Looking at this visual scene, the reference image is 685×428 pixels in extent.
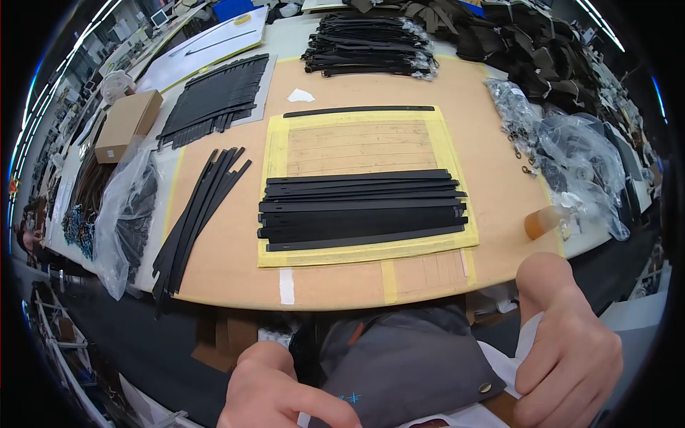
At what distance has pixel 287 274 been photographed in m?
0.404

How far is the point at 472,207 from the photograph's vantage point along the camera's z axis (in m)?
0.433

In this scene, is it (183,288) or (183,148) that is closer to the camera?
(183,288)

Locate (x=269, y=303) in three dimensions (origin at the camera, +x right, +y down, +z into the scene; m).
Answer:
(-0.150, 0.186, 0.388)

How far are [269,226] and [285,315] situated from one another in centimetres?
51.9

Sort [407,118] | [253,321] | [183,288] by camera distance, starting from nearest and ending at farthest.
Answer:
[183,288]
[407,118]
[253,321]

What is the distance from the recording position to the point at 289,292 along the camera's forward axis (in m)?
0.393

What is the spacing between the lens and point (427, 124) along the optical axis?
514 millimetres

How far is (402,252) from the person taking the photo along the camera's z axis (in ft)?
1.338

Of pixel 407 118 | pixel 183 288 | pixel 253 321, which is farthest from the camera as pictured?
pixel 253 321

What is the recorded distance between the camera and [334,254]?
1.341 ft

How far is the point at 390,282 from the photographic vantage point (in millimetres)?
393

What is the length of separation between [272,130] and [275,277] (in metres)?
0.359

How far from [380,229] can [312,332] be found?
17.03 inches

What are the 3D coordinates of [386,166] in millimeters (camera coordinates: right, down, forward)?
(93, -95, 472)

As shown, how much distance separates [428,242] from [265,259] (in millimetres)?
324

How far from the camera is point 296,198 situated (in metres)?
0.435

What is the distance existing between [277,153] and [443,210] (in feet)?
1.280

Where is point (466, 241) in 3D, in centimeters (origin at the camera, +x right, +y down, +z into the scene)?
(25.7, 6.7, 40.8)

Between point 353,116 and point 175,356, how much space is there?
125.1 centimetres

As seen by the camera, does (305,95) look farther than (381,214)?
Yes

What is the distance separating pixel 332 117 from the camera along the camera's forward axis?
0.522 meters
